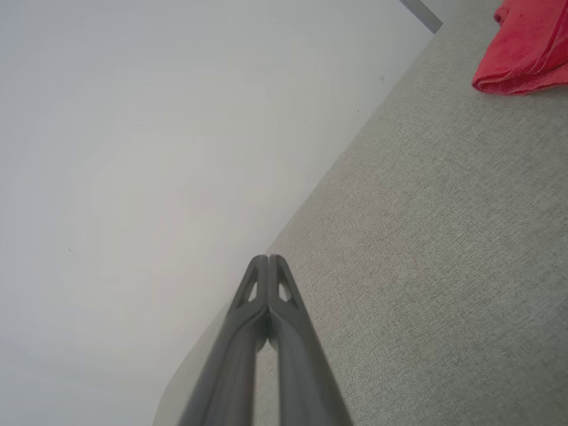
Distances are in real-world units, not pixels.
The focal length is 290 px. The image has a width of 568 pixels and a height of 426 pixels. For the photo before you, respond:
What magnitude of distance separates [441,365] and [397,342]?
0.102 feet

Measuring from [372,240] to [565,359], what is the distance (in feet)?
0.479

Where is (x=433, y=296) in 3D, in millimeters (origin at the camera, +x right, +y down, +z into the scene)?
(94, 53, 189)

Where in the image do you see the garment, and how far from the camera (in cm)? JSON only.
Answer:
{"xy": [562, 44], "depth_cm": 16.3}

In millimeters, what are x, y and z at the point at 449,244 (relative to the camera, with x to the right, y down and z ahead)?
(108, 20, 196)

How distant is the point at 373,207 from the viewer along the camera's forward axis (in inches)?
11.03

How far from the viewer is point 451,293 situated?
180 millimetres

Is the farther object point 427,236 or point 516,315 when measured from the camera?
point 427,236

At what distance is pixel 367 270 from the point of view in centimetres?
24.8

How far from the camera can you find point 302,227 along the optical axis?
0.399 metres

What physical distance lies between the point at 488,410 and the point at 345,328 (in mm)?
108

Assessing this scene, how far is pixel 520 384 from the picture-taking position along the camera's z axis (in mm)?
136

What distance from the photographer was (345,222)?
1.017 ft

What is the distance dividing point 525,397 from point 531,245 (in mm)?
73

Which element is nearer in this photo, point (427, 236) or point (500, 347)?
point (500, 347)

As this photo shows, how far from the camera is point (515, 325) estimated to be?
147 millimetres

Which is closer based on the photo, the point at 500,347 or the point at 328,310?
the point at 500,347

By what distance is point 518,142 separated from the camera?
18.9 cm
